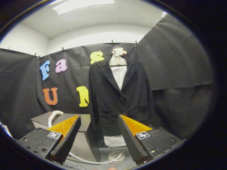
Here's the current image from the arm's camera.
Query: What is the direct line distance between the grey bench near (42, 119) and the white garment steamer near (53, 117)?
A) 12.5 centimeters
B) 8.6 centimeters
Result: A)
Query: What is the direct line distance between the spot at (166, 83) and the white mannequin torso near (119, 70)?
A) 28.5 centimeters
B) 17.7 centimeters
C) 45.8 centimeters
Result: C)
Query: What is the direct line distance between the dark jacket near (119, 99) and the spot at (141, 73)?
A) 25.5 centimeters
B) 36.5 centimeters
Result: A)
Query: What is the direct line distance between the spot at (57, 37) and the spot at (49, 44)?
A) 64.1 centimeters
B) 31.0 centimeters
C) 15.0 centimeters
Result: B)
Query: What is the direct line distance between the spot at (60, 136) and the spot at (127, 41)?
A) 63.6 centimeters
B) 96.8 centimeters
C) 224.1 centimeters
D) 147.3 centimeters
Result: D)
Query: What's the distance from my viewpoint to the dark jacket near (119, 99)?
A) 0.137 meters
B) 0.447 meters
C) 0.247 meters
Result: B)
